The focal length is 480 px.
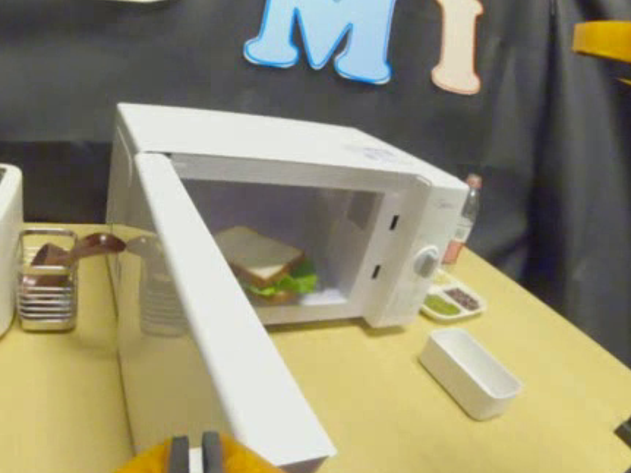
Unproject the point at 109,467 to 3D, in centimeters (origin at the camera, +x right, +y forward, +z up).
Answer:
(-17.5, 35.3, -24.7)

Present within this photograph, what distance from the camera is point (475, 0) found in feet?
3.49

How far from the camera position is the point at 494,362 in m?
0.62

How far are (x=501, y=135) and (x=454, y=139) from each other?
0.18 metres

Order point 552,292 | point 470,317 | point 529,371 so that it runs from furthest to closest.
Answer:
point 552,292
point 470,317
point 529,371

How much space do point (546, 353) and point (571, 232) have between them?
614 mm

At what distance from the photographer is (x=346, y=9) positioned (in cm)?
90.0

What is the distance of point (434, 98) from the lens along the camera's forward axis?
1105 mm

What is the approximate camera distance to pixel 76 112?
68.7cm

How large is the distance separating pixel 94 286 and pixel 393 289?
43.7cm

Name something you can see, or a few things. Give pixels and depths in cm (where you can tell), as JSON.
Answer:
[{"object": "white rectangular dish", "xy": [469, 372], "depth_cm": 57.9}, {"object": "bottle", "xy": [466, 215]}, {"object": "sandwich", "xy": [267, 261], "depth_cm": 67.1}, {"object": "small wire rack", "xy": [49, 281]}, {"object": "white microwave", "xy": [363, 186], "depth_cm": 58.7}, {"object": "divided sauce dish", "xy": [451, 299], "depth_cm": 84.9}]

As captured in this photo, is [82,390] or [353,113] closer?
[82,390]

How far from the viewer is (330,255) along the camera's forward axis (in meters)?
0.73

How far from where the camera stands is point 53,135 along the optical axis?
2.236ft

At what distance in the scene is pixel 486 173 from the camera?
1.26 meters

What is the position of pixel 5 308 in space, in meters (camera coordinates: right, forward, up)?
(-0.355, 0.452, -0.099)

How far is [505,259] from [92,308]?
1.19 m

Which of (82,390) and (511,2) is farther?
(511,2)
